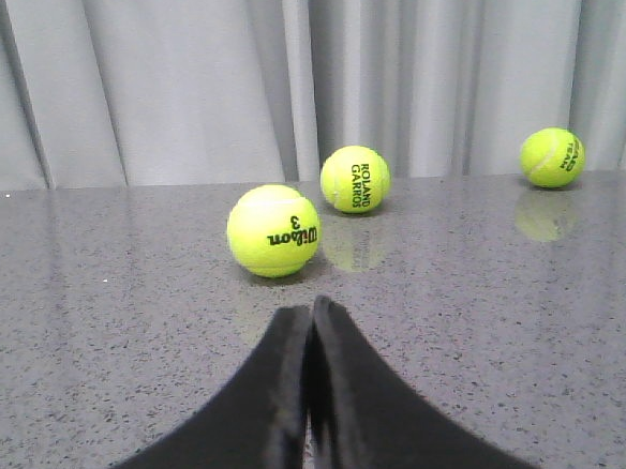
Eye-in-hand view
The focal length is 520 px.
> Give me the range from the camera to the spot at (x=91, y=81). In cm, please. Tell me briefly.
About 61.0 cm from the camera.
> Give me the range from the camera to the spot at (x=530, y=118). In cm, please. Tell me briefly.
About 64.7 cm from the camera.
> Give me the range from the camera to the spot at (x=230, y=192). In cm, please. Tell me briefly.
About 63.2 cm from the camera.
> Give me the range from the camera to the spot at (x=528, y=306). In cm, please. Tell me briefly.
About 34.4 cm from the camera.
